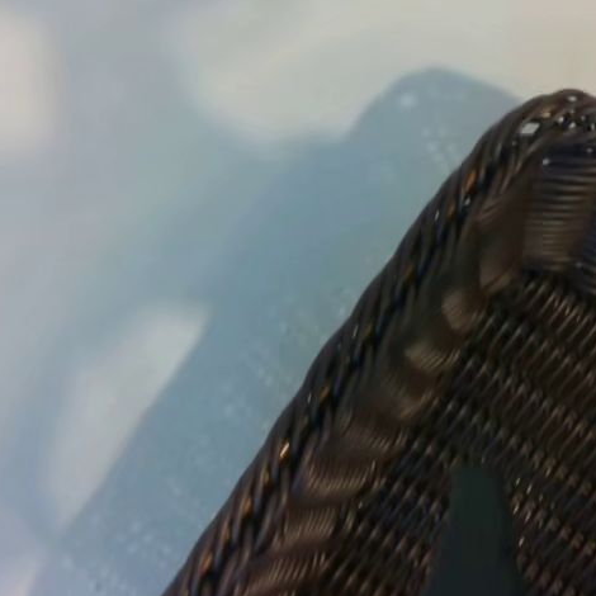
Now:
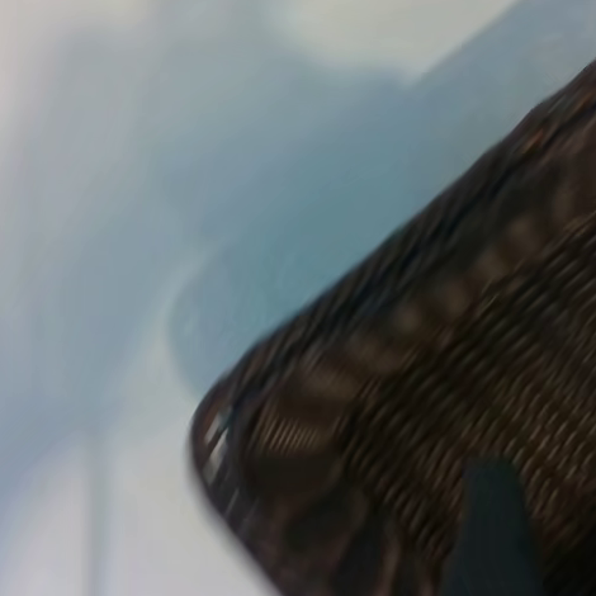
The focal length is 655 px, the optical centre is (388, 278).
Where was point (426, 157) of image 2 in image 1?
[277, 287]
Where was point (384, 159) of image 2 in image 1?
[234, 299]
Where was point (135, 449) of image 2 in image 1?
out of view
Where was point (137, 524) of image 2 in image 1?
out of view
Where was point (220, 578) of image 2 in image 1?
out of view
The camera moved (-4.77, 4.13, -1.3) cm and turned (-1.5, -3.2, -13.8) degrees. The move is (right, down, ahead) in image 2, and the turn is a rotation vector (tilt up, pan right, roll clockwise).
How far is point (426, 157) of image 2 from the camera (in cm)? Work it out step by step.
Match in image 1: (277, 287)
Lens distortion: small
Corrected for the turn = (277, 287) rotated by (1.5, 3.2, 13.8) degrees = (317, 248)
Parallax in x = 317 − 426 = -109 px
Pixels from centre = 317 − 388 = -71 px
Depth = (focal length × move right − pixels from centre × move ahead) ÷ parallax = (655 × (-4.77) − (-71) × (-1.3)) ÷ (-109) = (-3124.35 − 92.3) ÷ (-109) = -3216.65 ÷ (-109) = 29.5 cm
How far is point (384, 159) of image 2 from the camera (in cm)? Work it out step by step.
Match in image 1: (234, 299)
Lens distortion: small
Corrected for the turn = (234, 299) rotated by (1.5, 3.2, 13.8) degrees = (273, 249)
Parallax in x = 273 − 384 = -111 px
Pixels from centre = 273 − 388 = -115 px
Depth = (focal length × move right − pixels from centre × move ahead) ÷ parallax = (655 × (-4.77) − (-115) × (-1.3)) ÷ (-111) = (-3124.35 − 149.5) ÷ (-111) = -3273.85 ÷ (-111) = 29.5 cm
